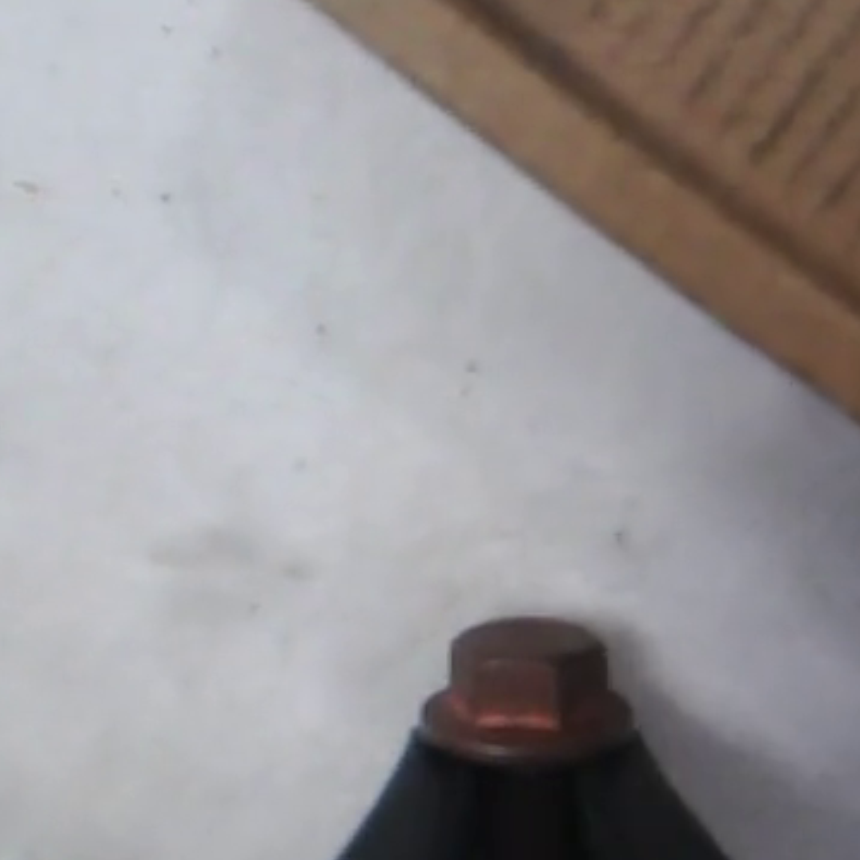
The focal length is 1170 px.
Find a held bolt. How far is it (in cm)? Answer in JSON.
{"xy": [524, 688], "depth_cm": 11.2}
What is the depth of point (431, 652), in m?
0.127
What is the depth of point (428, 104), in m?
0.120
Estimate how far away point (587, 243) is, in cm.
12.0
